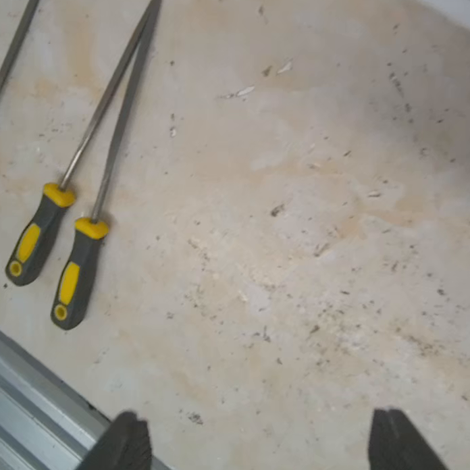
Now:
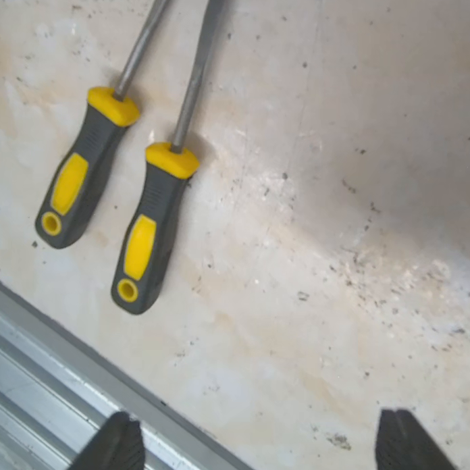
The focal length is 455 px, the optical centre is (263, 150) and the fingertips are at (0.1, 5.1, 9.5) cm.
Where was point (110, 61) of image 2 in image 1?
[59, 167]
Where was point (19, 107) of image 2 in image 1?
[2, 194]
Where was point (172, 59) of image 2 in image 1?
[94, 167]
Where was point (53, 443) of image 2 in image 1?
[7, 439]
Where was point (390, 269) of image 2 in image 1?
[217, 295]
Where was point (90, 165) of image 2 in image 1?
[42, 231]
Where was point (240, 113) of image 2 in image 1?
[132, 200]
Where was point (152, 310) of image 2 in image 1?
[78, 329]
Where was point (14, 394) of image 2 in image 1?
out of view
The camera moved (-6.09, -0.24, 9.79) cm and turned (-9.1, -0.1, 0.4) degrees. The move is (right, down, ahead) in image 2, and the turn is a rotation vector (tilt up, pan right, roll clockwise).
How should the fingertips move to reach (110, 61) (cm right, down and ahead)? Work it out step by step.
Same point in image 1: (59, 167)
Lens distortion: small
Without the rotation = (59, 167) rotated by (9.1, 0.1, -0.4) degrees = (59, 96)
Shift in x = 59 - 110 = -51 px
Pixels from centre = 59 - 263 = -204 px
Depth = (focal length * move right - pixels from centre * move ahead) / shift = (455 * (-6.09) - (-204) * 9.79) / (-51) = (-2770.95 - (-1997.16)) / (-51) = -773.79 / (-51) = 15.2 cm
Right of the camera ~ -5.1 cm
Down from the camera ~ -2.8 cm
From the fingertips = (right, down, depth) - fingertips = (-5.1, -2.8, 15.2) - (0.1, 5.1, 9.5) = (-5.2, -7.9, 5.7) cm
Is that point where the fingertips would close? no
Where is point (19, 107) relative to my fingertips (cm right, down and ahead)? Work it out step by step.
Same point in image 1: (2, 194)
Lens distortion: small, but non-square pixels can throw off triangulation
Depth ~ 17.6 cm
Right of the camera = (x - centre x) * depth / focal length = (19 - 263) * 17.6 / 455 = -9.4 cm
Down from the camera = (y - centre y) * depth / focal length = (107 - 150) * 17.6 / 455 = -1.7 cm
From the fingertips = (right, down, depth) - fingertips = (-9.4, -1.7, 17.6) - (0.1, 5.1, 9.5) = (-9.5, -6.8, 8.1) cm
Is that point where the fingertips would close? no
